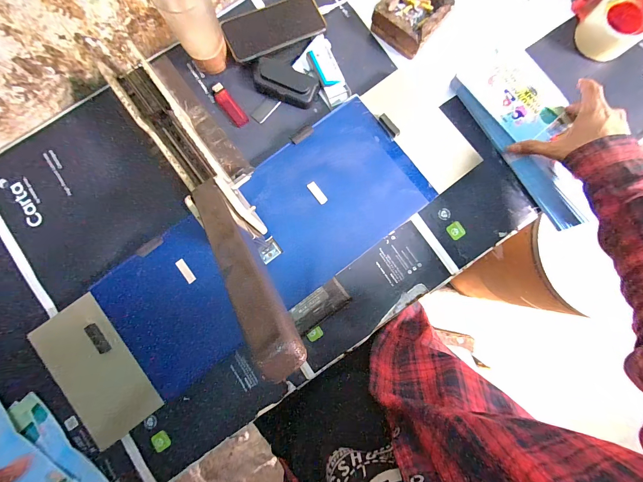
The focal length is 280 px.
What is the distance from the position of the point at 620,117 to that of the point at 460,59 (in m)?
0.234

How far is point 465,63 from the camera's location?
455mm

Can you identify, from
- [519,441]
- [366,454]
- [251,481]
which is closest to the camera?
[519,441]

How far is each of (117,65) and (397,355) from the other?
0.683 metres

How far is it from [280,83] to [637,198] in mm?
493

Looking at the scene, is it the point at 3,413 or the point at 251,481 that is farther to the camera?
the point at 251,481

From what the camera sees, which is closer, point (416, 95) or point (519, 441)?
point (519, 441)

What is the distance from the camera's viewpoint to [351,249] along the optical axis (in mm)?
454

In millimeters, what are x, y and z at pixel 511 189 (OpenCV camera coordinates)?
(316, -85, 456)

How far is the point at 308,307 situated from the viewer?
415 mm

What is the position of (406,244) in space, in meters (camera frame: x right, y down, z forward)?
(0.139, 0.005, 0.449)

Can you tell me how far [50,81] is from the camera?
45.4 cm

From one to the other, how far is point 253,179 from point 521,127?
42.7cm

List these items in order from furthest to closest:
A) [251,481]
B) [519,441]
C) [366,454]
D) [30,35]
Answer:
[251,481] → [30,35] → [366,454] → [519,441]

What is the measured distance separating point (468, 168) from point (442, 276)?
0.582 ft

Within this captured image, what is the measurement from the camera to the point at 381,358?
419 mm

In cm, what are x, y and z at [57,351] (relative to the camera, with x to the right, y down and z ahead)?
(-39.5, 16.6, 41.2)

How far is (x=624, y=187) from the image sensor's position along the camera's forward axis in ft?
1.023

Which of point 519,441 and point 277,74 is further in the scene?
point 277,74

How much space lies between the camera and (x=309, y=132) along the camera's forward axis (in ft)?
1.477

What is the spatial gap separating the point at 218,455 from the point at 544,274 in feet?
4.463

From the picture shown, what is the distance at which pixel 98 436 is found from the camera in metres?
0.405

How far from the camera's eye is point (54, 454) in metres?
0.407
